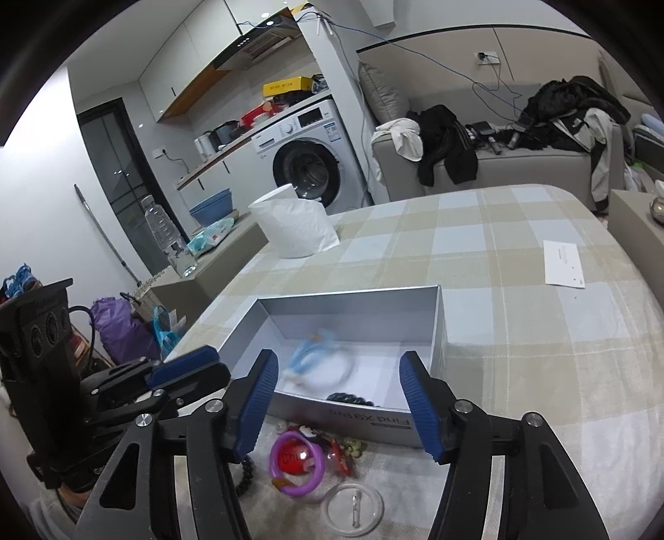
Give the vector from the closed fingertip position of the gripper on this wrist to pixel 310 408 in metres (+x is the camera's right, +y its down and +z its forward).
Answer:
(-0.019, 0.037, 0.017)

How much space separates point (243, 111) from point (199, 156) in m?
0.726

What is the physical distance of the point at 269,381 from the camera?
102 millimetres

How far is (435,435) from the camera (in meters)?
0.067

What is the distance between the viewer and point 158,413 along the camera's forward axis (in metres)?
0.099

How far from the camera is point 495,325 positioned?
196 millimetres

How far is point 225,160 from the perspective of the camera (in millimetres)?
1627

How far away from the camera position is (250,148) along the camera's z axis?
1.498 metres

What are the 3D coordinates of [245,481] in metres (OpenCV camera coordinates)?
(-0.075, 0.154, 0.152)

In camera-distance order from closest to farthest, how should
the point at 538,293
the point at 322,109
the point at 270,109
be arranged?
the point at 538,293 → the point at 322,109 → the point at 270,109

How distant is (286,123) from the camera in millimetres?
1260

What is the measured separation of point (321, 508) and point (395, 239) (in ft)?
1.178

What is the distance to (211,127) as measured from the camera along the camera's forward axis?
1951 mm

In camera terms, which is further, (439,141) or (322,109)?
(322,109)

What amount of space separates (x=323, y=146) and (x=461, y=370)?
4.520 feet

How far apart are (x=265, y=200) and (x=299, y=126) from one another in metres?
1.110

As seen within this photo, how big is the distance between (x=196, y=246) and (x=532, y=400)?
0.715 metres

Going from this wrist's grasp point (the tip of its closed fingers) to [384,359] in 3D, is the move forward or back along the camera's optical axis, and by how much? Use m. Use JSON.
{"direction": "forward", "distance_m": 0.087}

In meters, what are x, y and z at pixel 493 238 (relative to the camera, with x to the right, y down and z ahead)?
(0.206, -0.068, 0.294)

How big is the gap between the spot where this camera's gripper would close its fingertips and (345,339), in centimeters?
11.7

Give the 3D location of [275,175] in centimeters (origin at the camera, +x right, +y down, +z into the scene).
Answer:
(-40.5, -72.1, 147.8)

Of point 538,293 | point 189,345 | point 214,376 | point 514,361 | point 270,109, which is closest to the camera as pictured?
point 214,376

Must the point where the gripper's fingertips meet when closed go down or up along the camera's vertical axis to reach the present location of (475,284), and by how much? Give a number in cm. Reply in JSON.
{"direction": "up", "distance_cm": 4.1}

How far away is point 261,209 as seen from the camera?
0.447m

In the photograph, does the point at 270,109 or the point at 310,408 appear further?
the point at 270,109

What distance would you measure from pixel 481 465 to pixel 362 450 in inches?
5.17
